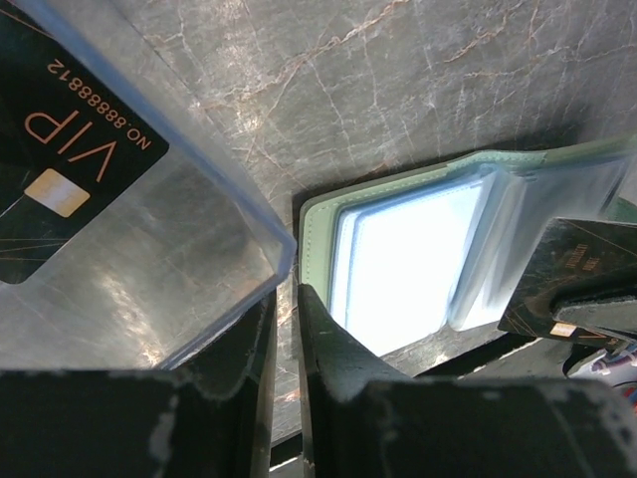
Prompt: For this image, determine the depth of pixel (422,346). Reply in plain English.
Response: Pixel (422,346) sits about 26.0 cm away.

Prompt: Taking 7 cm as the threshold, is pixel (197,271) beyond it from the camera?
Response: Yes

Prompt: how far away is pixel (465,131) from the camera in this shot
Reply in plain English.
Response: About 16.2 cm.

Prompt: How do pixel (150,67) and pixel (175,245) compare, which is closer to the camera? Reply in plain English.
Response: Should be pixel (150,67).

